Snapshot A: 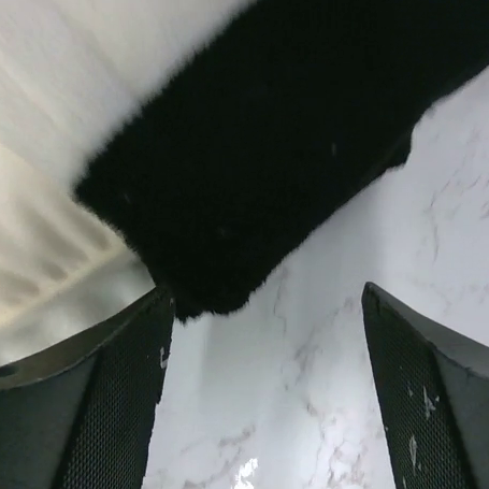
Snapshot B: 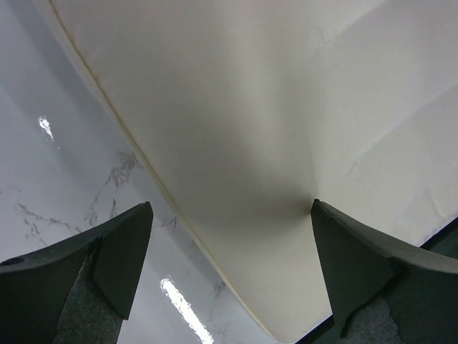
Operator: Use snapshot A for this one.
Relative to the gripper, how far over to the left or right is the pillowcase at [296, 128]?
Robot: 0.8 cm right or so.
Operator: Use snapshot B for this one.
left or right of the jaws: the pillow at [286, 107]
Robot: Right, no doubt.
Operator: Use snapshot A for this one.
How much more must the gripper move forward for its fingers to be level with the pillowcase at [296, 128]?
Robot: About 0.5 cm along the axis.
